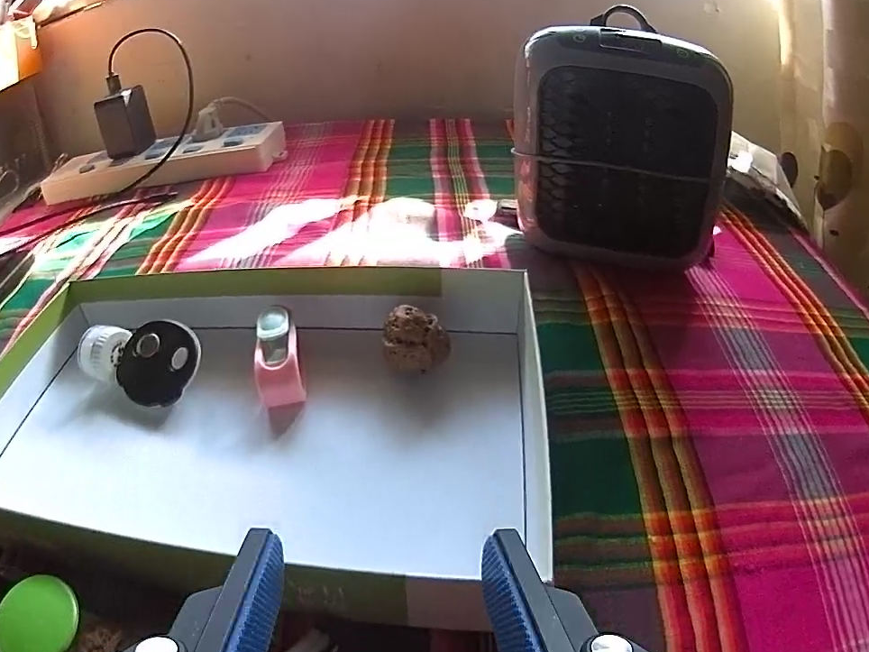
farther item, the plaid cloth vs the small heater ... the small heater
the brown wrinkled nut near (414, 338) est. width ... 1.1 in
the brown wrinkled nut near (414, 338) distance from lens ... 8.7 in
